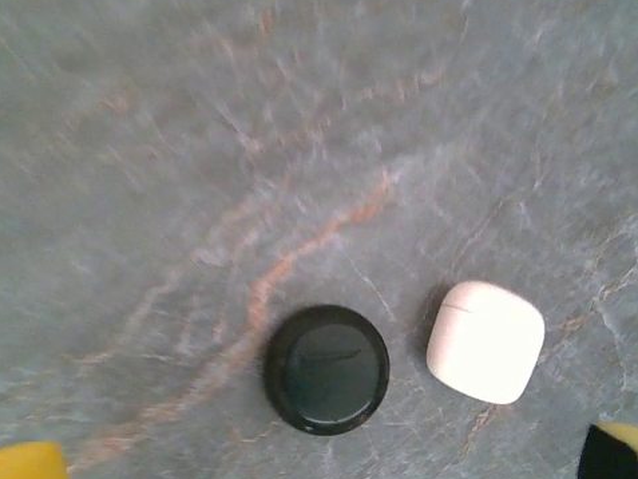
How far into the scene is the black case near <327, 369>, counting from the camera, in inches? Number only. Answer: 7.6
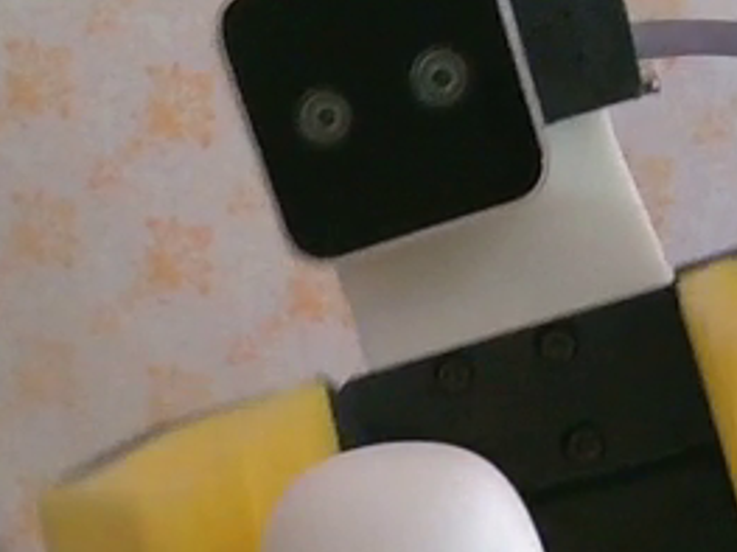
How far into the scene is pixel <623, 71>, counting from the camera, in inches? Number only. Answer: 6.6
